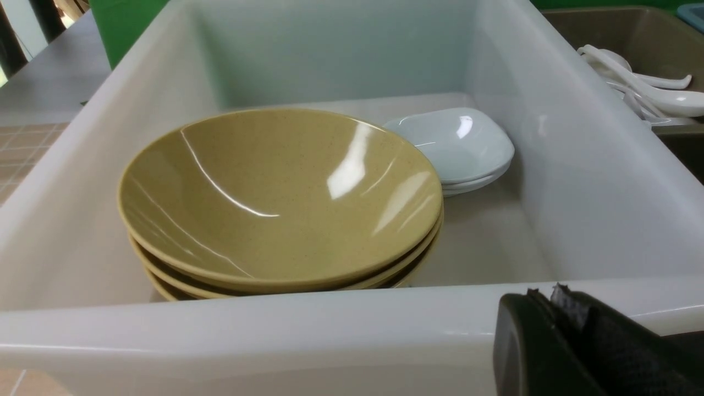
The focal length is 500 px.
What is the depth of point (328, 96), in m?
0.68
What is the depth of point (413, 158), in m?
0.40
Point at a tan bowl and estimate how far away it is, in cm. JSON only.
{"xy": [279, 198], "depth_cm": 43.8}
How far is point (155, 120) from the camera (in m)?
0.48
